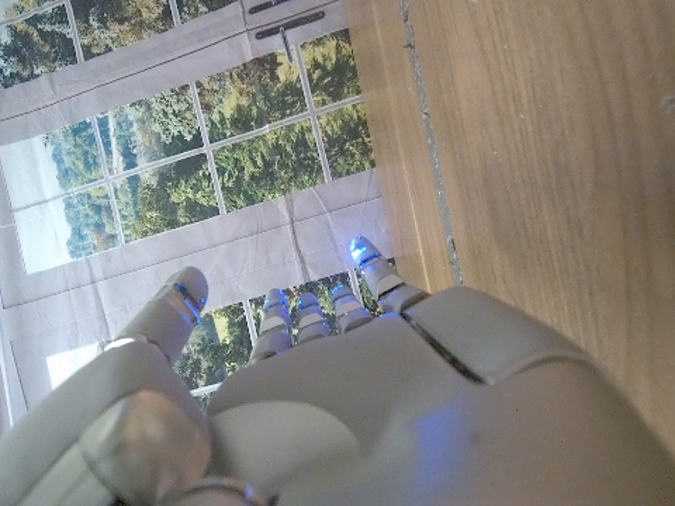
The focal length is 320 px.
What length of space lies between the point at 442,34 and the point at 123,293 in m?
0.59

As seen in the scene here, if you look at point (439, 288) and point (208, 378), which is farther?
point (208, 378)

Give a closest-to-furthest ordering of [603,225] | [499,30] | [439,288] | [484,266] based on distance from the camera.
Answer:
[603,225]
[499,30]
[484,266]
[439,288]

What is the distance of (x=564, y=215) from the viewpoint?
163mm

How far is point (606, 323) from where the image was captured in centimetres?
15.1

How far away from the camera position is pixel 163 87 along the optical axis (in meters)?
0.55

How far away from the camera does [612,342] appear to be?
151mm

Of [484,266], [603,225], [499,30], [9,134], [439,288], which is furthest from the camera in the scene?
[9,134]

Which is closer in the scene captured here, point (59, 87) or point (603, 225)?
point (603, 225)

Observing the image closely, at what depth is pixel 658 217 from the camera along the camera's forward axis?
12.1 cm

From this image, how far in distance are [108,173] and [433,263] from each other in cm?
57.6

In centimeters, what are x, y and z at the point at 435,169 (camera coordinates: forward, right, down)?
(30.4, 8.7, -7.0)

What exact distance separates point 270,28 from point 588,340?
611mm

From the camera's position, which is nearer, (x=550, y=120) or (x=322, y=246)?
(x=550, y=120)

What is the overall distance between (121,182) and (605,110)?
2.129 feet

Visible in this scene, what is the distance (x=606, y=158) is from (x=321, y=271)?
17.66 inches

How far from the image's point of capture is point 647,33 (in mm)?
114

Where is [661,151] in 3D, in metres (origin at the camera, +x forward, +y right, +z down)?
(0.116, 0.104, -0.030)

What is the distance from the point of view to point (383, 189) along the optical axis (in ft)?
1.76

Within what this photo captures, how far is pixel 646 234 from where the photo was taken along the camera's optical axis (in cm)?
12.7

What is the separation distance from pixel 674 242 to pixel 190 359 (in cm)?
59.2

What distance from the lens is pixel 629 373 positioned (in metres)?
0.15

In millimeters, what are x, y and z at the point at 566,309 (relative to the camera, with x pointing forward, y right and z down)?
(175, 114, 27)
